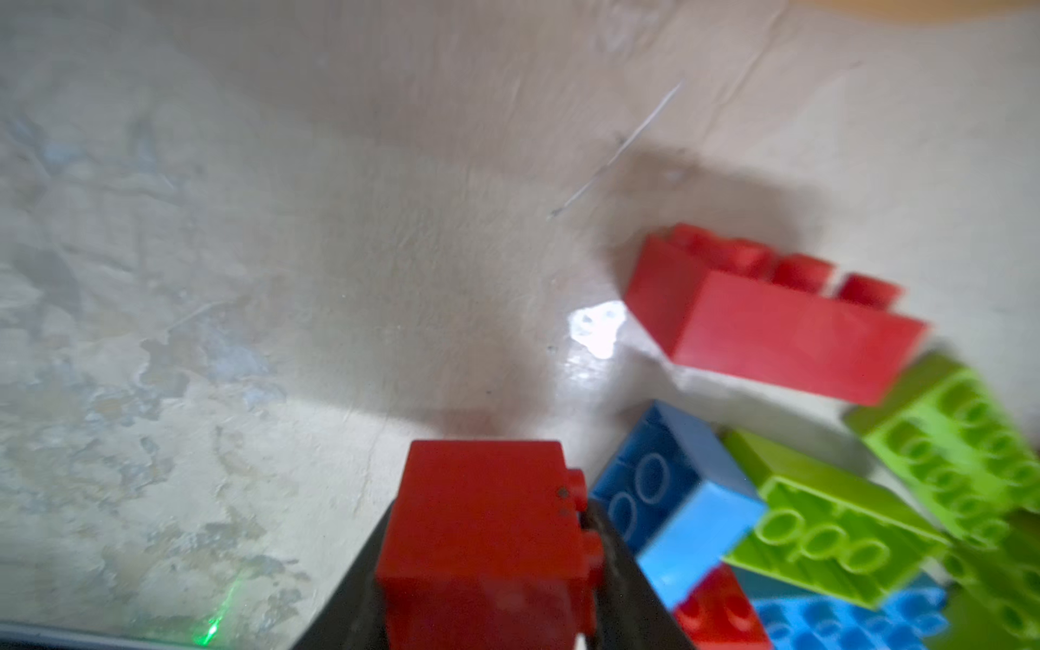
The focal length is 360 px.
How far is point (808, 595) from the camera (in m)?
0.123
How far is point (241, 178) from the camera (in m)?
0.091
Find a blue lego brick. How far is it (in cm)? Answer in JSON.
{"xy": [677, 495], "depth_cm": 9.5}
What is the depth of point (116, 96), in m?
0.085
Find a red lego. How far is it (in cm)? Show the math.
Position in the image: (489, 570)
Edges: (383, 545), (602, 545)
Apparent size = 602 - 383 = 219 px
Actual size: about 4.4 cm
Distance from the camera = focal length * actual size / apparent size = 360 * 4.4 / 219 = 7.2 cm
